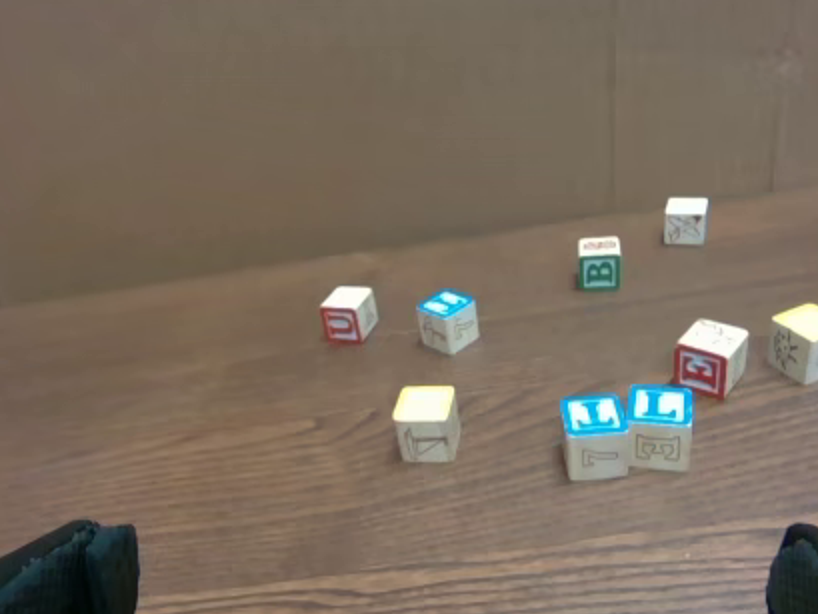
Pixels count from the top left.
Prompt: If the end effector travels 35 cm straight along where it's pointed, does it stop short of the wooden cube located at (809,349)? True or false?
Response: false

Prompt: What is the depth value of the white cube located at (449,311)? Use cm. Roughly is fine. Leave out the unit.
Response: 43

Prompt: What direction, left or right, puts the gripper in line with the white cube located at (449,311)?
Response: right

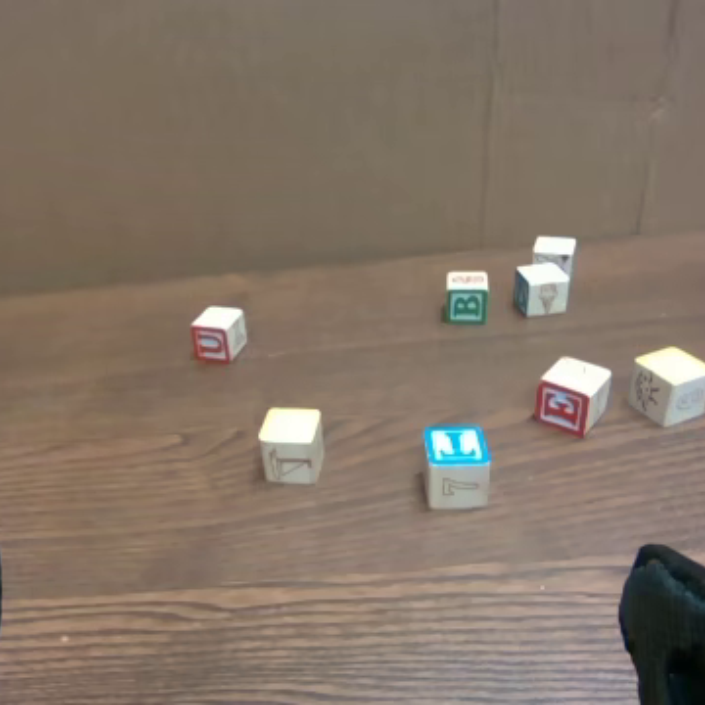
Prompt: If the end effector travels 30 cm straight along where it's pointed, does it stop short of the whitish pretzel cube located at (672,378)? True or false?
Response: false

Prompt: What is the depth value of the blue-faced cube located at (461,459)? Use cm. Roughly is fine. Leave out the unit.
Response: 31

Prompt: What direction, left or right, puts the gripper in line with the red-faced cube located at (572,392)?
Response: right

